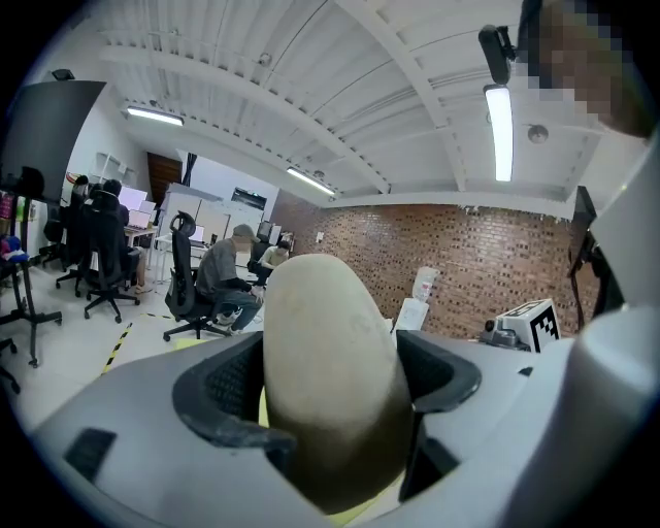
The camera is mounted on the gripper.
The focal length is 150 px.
What's the z-distance of the surface at 250,152 from the camera? No need to be exact. Write numbers in words.
two hundred seventy-two centimetres
Estimate the camera's range to the surface at 220,268. No need to be exact. Write numbers in words.
one hundred fourteen centimetres
How far into the scene is the surface at 244,329, counting from the camera? No need to be exact. Write numbers in words.
one hundred sixty-one centimetres
